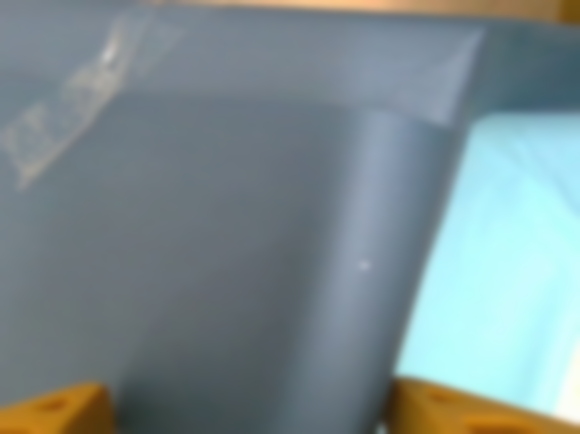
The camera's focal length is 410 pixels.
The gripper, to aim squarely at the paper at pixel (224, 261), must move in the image up.
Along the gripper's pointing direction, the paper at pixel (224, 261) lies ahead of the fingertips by 5 mm.
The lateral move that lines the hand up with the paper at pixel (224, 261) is 4 mm to the left.
